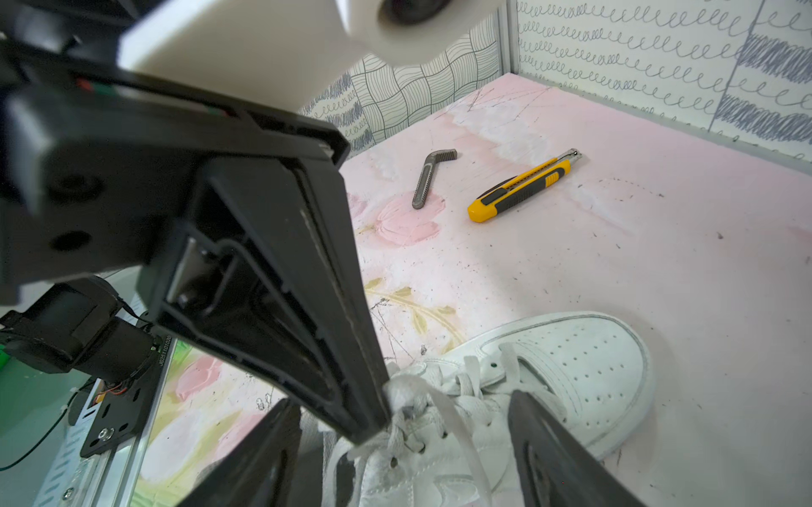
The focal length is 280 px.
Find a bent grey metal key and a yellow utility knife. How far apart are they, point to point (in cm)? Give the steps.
Bent grey metal key: pixel (429, 175), depth: about 44.0 cm
Yellow utility knife: pixel (522, 186), depth: about 34.6 cm
Gap in the image plane: about 11.0 cm
Depth gap = 44.0 - 34.6 = 9.4 cm
Straight-line distance = sqrt(gap in the image plane^2 + depth gap^2) = sqrt(11.0^2 + 9.4^2) = 14.5 cm
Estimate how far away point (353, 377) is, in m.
0.079
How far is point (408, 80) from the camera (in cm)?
59.0
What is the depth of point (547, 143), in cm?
41.0
